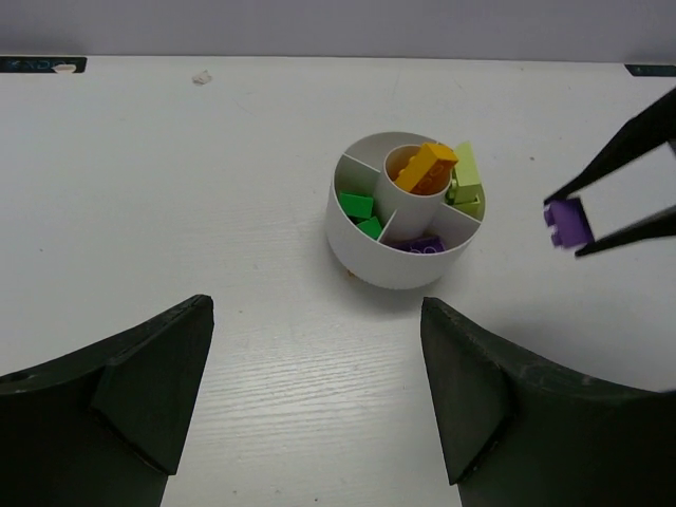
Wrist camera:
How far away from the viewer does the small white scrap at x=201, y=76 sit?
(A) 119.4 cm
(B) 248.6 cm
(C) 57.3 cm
C
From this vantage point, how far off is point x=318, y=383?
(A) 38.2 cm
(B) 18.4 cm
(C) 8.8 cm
A
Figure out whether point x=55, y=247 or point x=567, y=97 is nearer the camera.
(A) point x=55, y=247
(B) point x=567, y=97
A
